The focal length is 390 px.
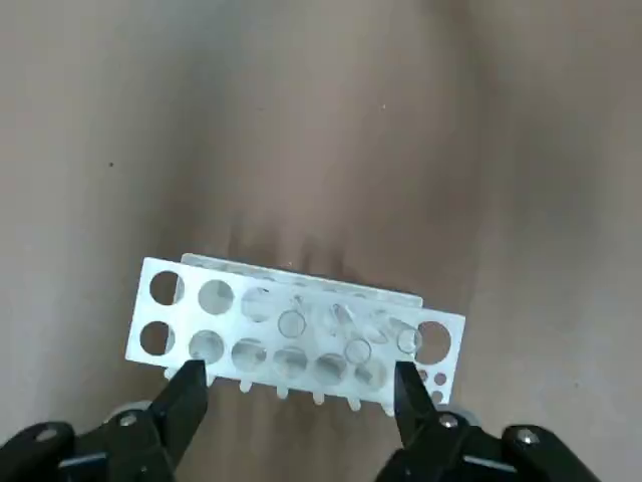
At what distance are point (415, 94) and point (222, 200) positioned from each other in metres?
0.20

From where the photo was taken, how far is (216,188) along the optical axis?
1.149ft

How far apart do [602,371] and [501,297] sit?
0.425 feet

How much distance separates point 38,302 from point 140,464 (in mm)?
339

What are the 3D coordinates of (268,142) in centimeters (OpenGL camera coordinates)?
(-4.9, 9.5, -35.3)

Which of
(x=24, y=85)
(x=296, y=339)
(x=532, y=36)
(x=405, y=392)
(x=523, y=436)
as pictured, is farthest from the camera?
(x=532, y=36)

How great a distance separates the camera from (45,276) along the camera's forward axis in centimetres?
34.1

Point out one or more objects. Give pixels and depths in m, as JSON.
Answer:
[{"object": "rack", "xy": [159, 312], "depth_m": 0.253}]

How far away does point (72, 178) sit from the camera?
34.1 centimetres

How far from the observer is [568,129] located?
37.5cm

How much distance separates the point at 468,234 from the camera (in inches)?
14.51

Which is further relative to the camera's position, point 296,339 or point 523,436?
point 296,339

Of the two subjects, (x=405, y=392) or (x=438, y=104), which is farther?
(x=438, y=104)

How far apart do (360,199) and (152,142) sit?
193 mm

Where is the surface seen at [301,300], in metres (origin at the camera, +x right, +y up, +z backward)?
(-0.014, -0.037, -0.263)

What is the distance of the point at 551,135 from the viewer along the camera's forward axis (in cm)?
37.4

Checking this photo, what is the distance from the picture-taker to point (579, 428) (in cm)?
38.1

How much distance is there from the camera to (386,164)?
361 mm
